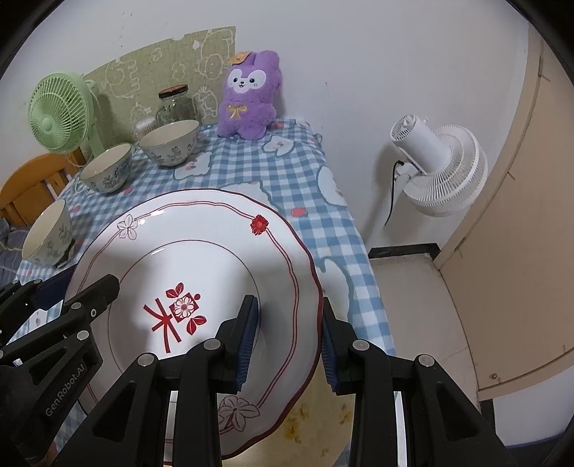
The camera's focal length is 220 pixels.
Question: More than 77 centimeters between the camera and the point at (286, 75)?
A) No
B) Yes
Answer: A

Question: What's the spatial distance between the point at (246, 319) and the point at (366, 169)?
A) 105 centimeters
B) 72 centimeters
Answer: B

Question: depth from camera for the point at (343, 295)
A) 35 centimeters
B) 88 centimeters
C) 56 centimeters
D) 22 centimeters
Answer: D

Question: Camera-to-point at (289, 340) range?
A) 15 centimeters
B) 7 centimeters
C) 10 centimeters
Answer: C

